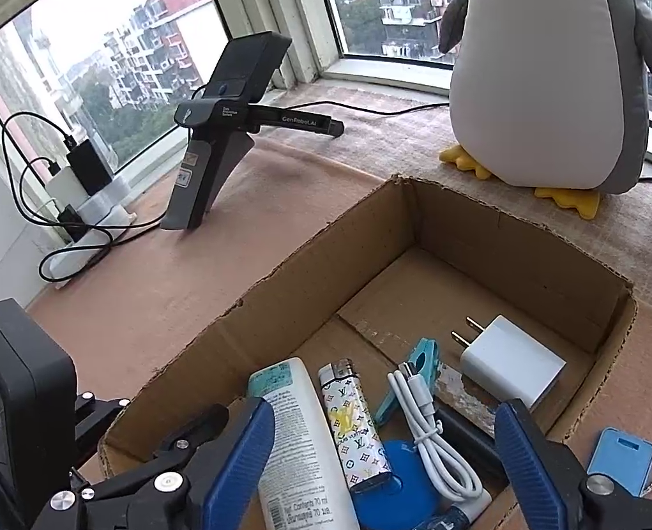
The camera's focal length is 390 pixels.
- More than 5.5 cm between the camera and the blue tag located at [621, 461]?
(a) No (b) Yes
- b
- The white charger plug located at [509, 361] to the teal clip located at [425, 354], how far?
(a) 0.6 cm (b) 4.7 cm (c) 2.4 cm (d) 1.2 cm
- b
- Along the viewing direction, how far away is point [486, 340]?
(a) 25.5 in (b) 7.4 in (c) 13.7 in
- b
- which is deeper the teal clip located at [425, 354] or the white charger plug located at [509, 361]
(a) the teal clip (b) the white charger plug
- a
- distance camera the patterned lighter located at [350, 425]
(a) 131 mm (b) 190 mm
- b
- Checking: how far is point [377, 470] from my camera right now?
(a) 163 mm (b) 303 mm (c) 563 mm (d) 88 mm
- a
